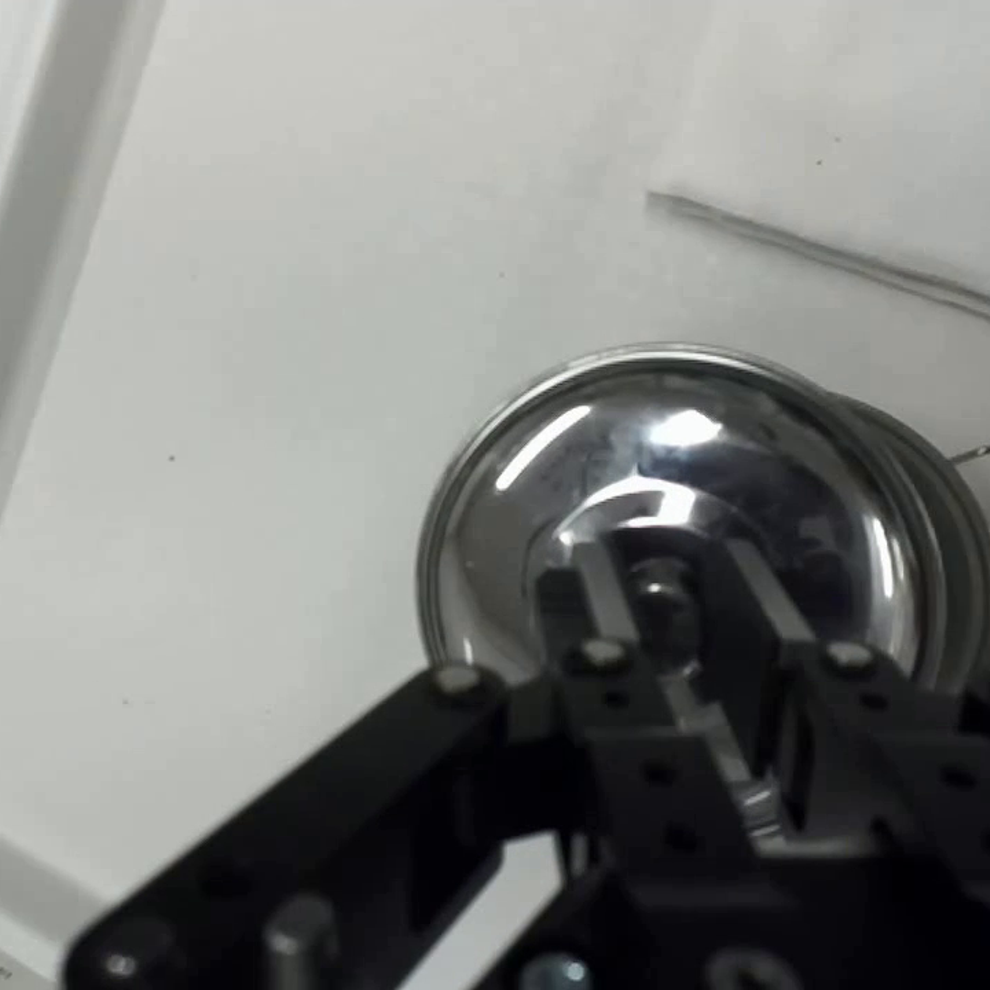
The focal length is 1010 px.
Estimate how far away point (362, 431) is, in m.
0.305
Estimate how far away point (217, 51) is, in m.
0.310
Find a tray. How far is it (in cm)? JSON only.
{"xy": [318, 224], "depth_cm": 30.4}
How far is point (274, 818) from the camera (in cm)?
9.8
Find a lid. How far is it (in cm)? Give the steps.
Pixel: (673, 444)
Endpoints: (427, 519), (916, 500)
Span in the image = √((916 − 427)² + (519 − 500)²) = 489 px
Physical span ≈ 8.8 cm
Depth = focal length × physical span ÷ span in the image = 1010 × 8.8 ÷ 489 = 18.2 cm
